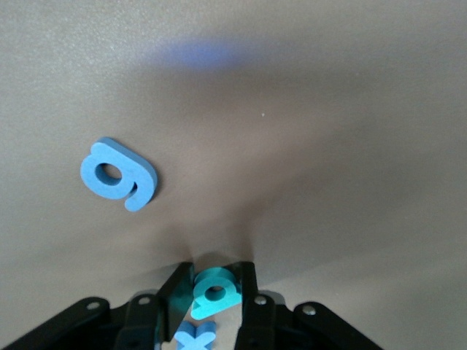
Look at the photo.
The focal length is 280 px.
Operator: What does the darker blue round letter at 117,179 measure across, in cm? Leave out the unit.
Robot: 3.2
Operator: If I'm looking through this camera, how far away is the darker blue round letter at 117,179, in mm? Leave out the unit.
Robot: 131
